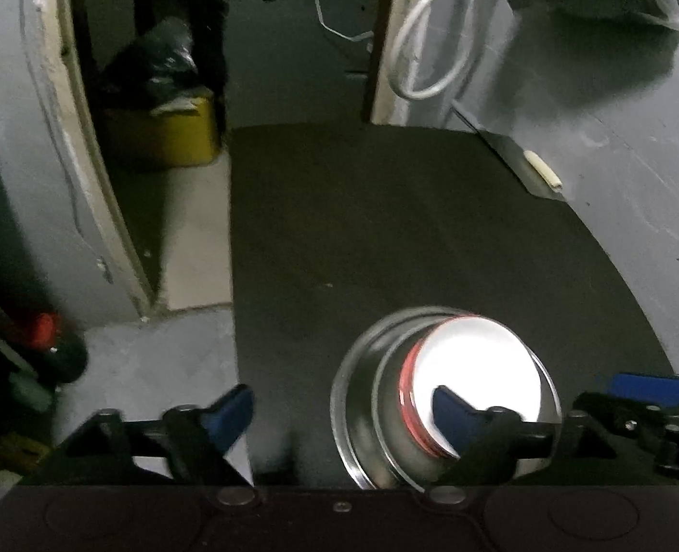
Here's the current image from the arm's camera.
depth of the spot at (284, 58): 95 centimeters
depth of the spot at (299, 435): 23 centimeters
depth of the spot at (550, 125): 48 centimeters
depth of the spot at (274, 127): 49 centimeters
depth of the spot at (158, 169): 159 centimeters
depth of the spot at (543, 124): 50 centimeters
